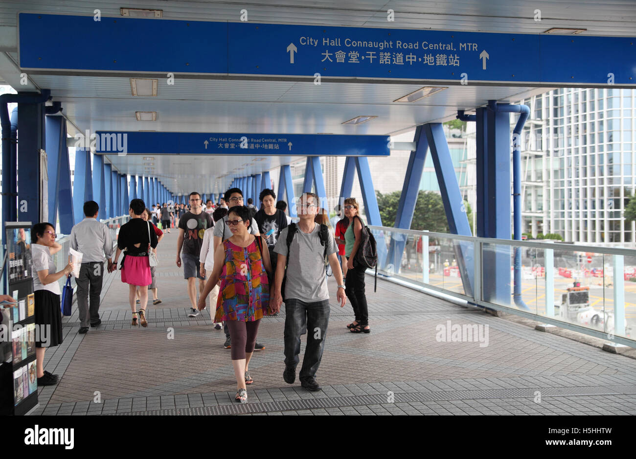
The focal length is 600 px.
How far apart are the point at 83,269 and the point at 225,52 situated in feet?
13.4

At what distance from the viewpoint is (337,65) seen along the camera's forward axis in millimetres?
5469

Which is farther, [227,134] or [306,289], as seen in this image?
[227,134]

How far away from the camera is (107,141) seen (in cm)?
1341

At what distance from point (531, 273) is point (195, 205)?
4.81m

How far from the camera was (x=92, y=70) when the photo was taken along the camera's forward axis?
5.02m

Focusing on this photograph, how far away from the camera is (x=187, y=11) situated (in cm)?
598

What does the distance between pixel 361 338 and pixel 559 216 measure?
70.6 metres

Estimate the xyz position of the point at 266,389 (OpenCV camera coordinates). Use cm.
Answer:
(-45, 140, 525)

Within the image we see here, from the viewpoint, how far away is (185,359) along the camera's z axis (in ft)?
20.8

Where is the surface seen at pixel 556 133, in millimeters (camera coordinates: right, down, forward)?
(27921, -11174, 70125)

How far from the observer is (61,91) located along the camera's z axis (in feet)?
31.6

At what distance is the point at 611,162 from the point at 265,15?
6887 centimetres

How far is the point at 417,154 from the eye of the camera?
46.0 ft

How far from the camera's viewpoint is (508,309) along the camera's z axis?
8.85m

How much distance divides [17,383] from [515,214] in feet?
27.0

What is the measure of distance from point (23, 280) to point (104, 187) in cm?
1810

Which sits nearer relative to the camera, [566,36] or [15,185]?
[566,36]

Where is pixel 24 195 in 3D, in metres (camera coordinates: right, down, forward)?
(-4.28, -0.49, 8.75)

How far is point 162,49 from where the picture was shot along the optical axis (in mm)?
5176
